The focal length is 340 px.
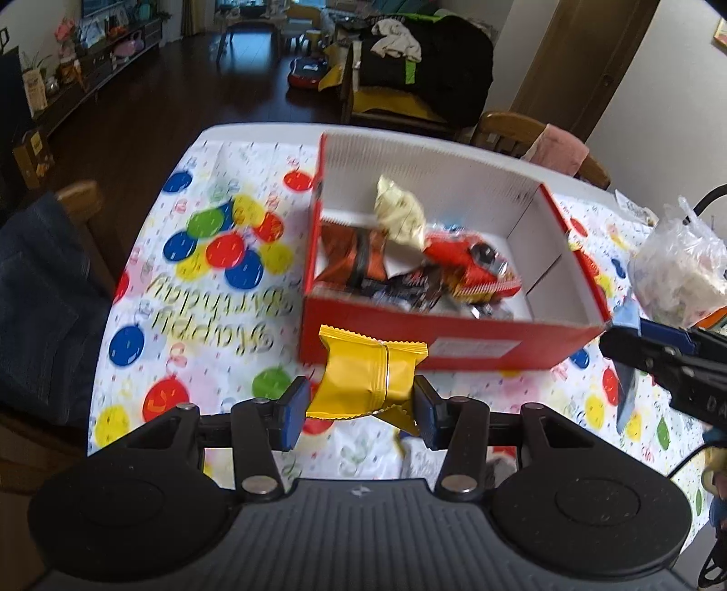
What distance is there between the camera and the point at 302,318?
0.228m

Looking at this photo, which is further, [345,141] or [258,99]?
[258,99]

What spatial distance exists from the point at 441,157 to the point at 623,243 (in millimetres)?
507

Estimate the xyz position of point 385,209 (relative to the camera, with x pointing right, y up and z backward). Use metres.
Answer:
(0.026, 0.096, -0.339)

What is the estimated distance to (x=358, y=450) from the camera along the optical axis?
0.261 m

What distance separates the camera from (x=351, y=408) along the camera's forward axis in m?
0.143

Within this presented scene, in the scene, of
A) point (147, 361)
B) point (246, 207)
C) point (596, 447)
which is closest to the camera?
point (596, 447)

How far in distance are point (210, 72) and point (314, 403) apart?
3196 millimetres

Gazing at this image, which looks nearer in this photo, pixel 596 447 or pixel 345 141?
pixel 596 447

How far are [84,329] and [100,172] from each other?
5.317 ft

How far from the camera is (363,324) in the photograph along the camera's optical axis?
23.0 cm

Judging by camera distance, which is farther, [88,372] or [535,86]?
[535,86]

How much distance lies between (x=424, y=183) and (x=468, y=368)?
216 mm

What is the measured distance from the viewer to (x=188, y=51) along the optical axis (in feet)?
8.418

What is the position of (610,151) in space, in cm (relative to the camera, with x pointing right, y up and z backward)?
(96.9, 58.6, -95.0)

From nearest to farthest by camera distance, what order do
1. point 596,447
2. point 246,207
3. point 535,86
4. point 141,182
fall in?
point 596,447, point 246,207, point 141,182, point 535,86

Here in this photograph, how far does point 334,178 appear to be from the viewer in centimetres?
37.2

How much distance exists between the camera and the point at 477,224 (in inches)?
16.97

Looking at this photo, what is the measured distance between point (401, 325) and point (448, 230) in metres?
0.237

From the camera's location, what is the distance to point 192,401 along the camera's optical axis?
254mm

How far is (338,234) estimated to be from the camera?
337 millimetres

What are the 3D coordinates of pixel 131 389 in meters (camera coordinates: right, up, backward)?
(-0.201, -0.077, -0.244)

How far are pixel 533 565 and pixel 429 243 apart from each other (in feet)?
1.097
